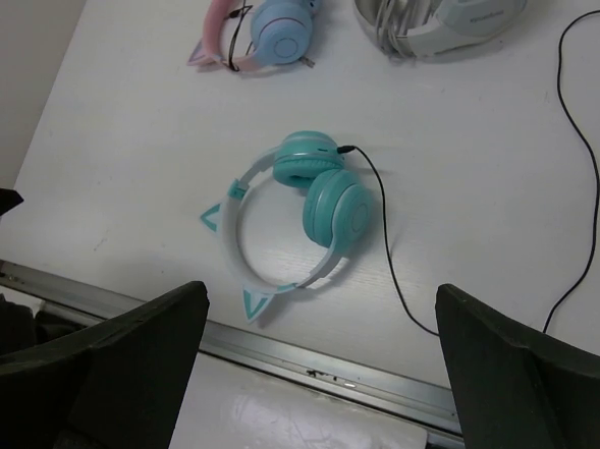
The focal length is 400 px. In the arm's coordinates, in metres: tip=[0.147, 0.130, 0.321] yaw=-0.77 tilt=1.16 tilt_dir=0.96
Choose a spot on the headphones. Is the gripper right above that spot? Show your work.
Headphones: pixel (309, 160)
Going straight down, the gripper lands at: (433, 329)
Offset right in the image ≈ -0.115 m
Offset up in the image ≈ 0.181 m
Image right, in the arm's axes = (cos(yaw), sin(yaw)) = (cos(-0.77), sin(-0.77)) = (0.718, -0.696)
Image up, in the arm's axes = (-sin(yaw), cos(yaw)) = (0.696, 0.718)
Move = offset right × image right + offset up × image up = -0.115 × (0.718, -0.696) + 0.181 × (0.696, 0.718) = (0.043, 0.210) m
Target = tip + move = (0.147, 0.130) + (0.043, 0.210) = (0.190, 0.340) m
Distance to move = √(0.043² + 0.210²) = 0.214 m
Lined up (within 0.02 m)? 0.214 ≥ 0.02, so no
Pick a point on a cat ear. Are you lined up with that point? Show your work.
Cat ear: pixel (255, 300)
Going straight down, the gripper lands at: (433, 329)
Offset right in the image ≈ -0.205 m
Offset up in the image ≈ 0.034 m
Image right, in the arm's axes = (cos(yaw), sin(yaw)) = (cos(-0.77), sin(-0.77)) = (0.718, -0.696)
Image up, in the arm's axes = (-sin(yaw), cos(yaw)) = (0.696, 0.718)
Move = offset right × image right + offset up × image up = -0.205 × (0.718, -0.696) + 0.034 × (0.696, 0.718) = (-0.124, 0.167) m
Target = tip + move = (0.147, 0.130) + (-0.124, 0.167) = (0.023, 0.297) m
Distance to move = √((-0.124)² + 0.167²) = 0.208 m
Lined up (within 0.02 m)? 0.208 ≥ 0.02, so no
